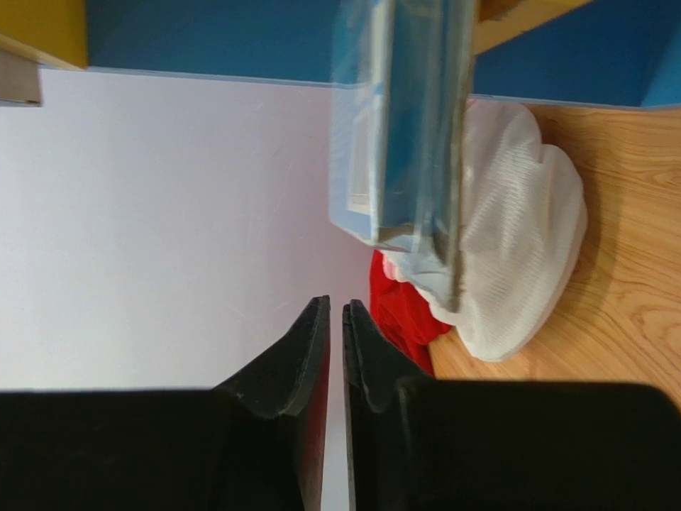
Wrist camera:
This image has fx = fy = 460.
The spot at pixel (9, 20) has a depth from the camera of 0.13m.
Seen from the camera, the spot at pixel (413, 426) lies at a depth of 0.03m.
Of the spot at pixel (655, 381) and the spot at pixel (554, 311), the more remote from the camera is the spot at pixel (554, 311).
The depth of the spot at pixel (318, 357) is 0.10m.
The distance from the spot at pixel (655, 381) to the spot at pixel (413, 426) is 0.24m.
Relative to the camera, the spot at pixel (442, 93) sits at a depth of 0.09m.
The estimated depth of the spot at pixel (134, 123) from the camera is 0.59m.
